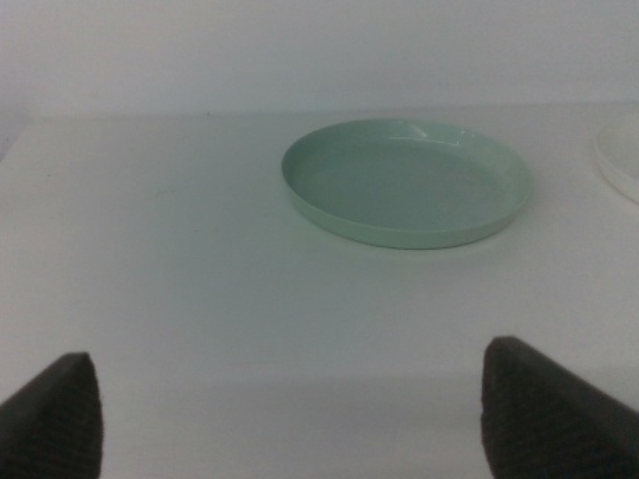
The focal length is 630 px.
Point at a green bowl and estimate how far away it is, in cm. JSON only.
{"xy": [407, 181], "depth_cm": 50.4}
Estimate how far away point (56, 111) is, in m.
0.623
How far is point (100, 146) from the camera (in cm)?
57.8
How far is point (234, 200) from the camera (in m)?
0.487
